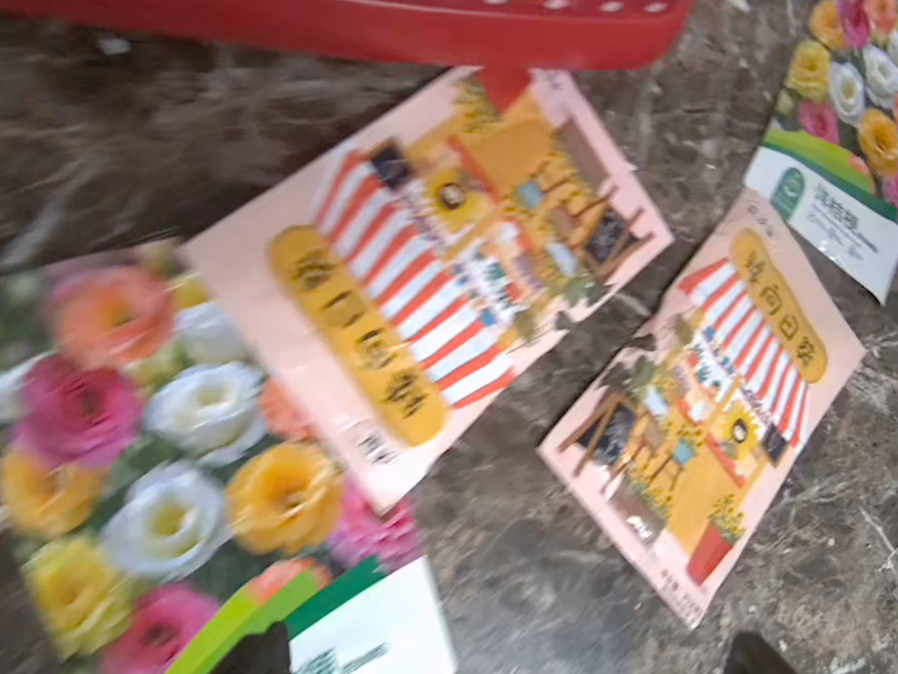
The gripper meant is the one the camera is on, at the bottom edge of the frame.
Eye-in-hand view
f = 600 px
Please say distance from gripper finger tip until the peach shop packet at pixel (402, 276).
Roughly 15.8 cm.
